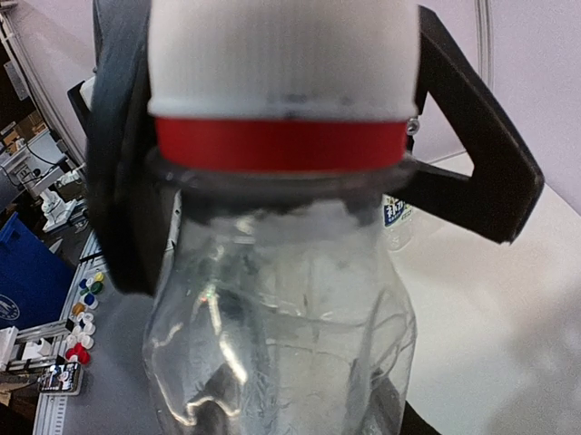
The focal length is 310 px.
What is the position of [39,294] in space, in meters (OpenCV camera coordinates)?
(-0.959, 0.295, 0.879)

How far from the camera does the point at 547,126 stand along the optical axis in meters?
0.504

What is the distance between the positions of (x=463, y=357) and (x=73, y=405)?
767mm

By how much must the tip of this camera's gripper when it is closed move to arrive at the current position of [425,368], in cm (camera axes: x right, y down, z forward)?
(19.6, 17.2, 29.7)

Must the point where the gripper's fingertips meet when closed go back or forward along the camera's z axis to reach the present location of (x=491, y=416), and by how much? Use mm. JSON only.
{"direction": "forward", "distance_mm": 209}

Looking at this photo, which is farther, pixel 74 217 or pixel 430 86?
pixel 74 217

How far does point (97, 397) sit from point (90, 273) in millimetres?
425

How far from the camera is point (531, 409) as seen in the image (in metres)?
0.282

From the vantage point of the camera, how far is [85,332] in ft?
1.981

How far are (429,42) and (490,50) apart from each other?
0.791 meters

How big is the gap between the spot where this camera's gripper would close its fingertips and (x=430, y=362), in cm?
40.0

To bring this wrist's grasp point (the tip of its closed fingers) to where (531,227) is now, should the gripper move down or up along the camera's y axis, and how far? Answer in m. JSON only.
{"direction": "up", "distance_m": 0.030}

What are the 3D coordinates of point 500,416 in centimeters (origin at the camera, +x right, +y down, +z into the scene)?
(28.7, 27.6, 29.6)

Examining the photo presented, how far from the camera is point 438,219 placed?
0.590 metres

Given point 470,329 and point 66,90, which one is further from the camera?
point 66,90

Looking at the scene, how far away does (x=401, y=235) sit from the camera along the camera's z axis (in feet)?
1.793

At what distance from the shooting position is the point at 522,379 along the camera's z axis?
31.9 cm

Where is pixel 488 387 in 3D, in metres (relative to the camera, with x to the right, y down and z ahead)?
(0.281, 0.244, 0.333)

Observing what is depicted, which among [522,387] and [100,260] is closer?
[522,387]

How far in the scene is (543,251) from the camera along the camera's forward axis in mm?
450

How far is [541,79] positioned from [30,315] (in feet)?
5.532

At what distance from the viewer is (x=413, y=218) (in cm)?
61.5

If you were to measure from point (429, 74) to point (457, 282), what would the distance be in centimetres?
50.6

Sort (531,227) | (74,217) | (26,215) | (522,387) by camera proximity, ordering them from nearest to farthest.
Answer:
(522,387) → (531,227) → (74,217) → (26,215)

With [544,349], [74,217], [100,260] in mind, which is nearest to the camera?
[544,349]

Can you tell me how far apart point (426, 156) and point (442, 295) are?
0.459 m

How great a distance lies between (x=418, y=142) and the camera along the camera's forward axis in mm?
764
